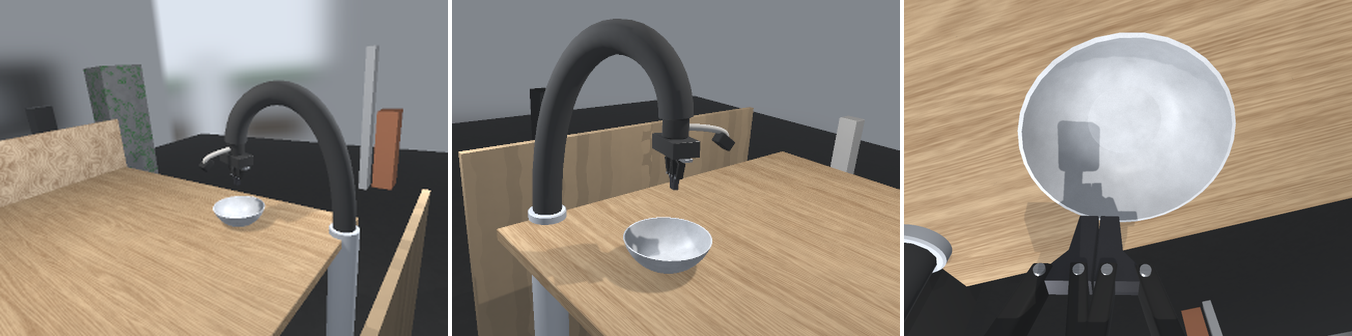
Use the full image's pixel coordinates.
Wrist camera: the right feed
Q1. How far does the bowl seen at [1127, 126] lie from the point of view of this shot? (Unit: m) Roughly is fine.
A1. Roughly 0.26 m

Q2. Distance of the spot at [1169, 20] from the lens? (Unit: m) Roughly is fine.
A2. Roughly 0.21 m

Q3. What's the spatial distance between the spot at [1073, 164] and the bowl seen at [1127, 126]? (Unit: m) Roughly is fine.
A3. Roughly 0.07 m

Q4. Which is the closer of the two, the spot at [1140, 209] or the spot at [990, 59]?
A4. The spot at [990, 59]

